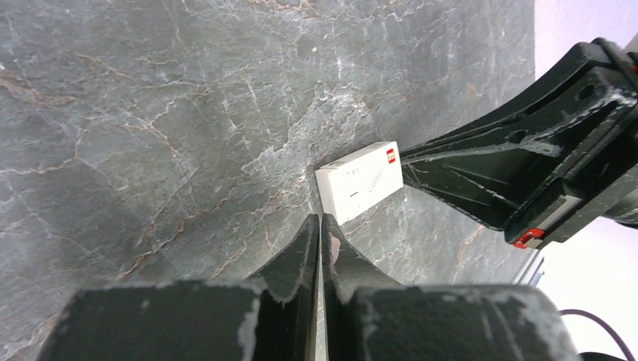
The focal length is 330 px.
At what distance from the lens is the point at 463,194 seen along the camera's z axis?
0.207 metres

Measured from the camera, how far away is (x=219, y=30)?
13.5 centimetres

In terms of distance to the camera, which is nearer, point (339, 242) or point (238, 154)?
point (339, 242)

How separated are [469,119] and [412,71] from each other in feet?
0.375

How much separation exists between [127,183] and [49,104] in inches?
1.28

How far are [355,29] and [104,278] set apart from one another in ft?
0.586

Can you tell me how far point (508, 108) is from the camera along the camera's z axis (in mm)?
183

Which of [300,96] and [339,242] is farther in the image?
[300,96]

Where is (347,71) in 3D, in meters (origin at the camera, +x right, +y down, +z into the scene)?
(0.014, -0.065, 0.193)

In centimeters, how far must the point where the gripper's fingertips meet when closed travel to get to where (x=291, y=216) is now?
2.4

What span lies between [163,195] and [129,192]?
0.012 m

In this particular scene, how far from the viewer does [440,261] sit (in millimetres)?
292

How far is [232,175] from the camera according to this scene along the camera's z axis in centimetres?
14.3

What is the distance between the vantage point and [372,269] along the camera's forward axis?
0.085m

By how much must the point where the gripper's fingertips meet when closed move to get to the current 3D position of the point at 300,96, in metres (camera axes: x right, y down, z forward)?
(-0.010, -0.062, 0.019)

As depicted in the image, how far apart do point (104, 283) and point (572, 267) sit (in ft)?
2.279

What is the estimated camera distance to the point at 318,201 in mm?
181

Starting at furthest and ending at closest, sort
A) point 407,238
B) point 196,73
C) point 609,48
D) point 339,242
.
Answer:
point 407,238
point 609,48
point 196,73
point 339,242

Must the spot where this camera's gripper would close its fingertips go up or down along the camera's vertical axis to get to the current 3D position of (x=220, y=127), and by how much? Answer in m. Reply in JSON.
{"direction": "up", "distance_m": 0.042}

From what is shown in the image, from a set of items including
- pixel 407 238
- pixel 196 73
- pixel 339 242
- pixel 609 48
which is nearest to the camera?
pixel 339 242

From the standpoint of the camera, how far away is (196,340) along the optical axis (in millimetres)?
30

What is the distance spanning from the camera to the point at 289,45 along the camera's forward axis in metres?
0.162

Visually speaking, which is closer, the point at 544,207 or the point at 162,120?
the point at 162,120

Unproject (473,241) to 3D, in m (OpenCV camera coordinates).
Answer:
(0.159, 0.063, 0.345)

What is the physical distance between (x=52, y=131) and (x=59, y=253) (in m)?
0.038

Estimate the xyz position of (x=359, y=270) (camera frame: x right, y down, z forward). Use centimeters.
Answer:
(0.9, 2.3, 8.3)

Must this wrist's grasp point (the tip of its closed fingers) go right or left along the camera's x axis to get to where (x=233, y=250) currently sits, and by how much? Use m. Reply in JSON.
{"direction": "left", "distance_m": 0.038}
